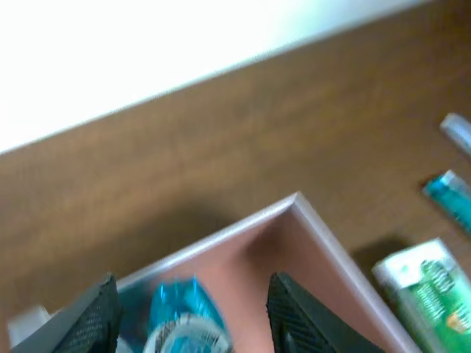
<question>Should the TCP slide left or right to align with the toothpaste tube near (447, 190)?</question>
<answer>right</answer>
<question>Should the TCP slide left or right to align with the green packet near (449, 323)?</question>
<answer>right</answer>
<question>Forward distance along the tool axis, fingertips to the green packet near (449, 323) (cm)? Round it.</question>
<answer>about 10 centimeters</answer>
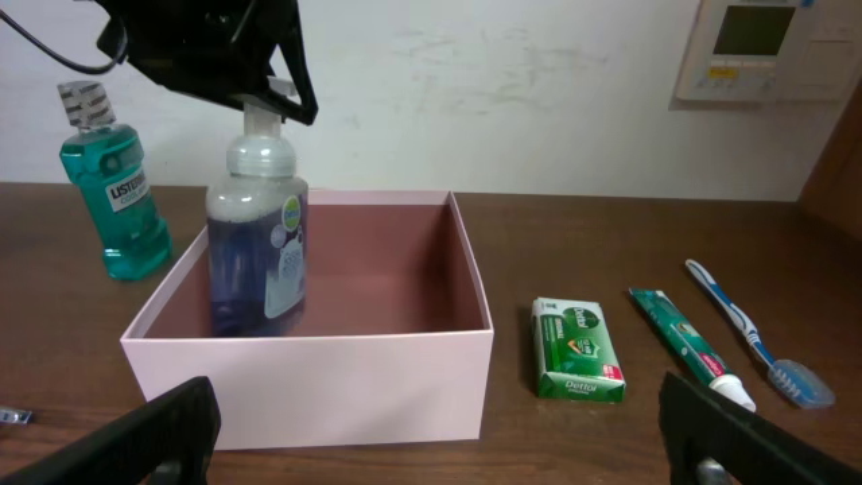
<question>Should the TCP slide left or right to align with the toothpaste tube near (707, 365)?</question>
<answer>right</answer>
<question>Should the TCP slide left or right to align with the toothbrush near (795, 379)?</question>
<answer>right</answer>
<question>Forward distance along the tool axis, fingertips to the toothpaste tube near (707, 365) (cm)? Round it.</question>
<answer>about 18 centimeters</answer>
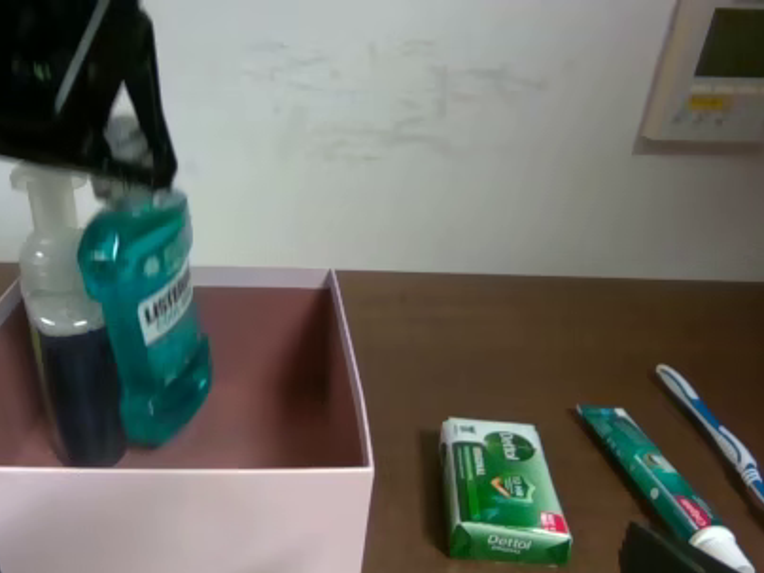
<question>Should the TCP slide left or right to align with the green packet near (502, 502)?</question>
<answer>right</answer>
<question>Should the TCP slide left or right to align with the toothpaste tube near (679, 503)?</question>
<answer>right</answer>
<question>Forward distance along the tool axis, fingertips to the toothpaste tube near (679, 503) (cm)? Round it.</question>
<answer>about 19 centimeters</answer>
